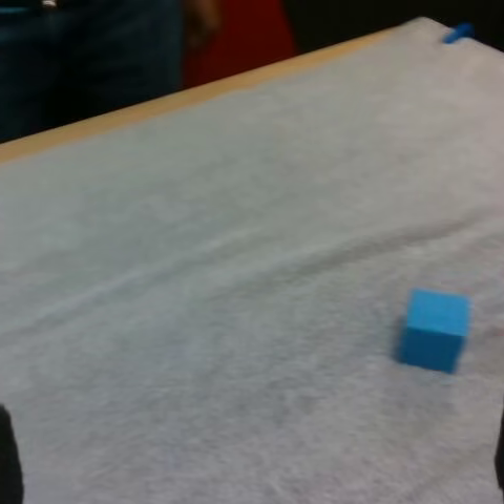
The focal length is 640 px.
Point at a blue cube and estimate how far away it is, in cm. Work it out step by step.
Pixel: (435, 333)
Edge pixels: (427, 367), (443, 293)
Size in pixels = sqrt((443 - 427)^2 + (367 - 293)^2) = 76 px
Physical size: about 5.0 cm
Distance from the camera = focal length * physical size / size in pixels = 640 * 5.0 / 76 = 42.1 cm
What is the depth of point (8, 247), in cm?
56.0
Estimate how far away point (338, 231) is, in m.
0.521
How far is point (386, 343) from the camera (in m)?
0.436
